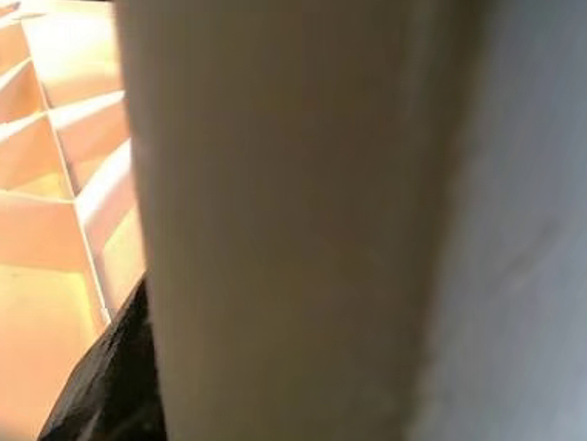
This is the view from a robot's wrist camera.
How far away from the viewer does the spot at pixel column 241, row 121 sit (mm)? 51mm
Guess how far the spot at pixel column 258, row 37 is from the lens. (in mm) 47mm
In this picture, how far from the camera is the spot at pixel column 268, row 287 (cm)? 5.7cm
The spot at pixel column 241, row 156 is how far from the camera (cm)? 5.2cm
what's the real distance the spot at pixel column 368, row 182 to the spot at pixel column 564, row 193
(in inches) 0.6in
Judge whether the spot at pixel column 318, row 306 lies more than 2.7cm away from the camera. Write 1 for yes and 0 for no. 1
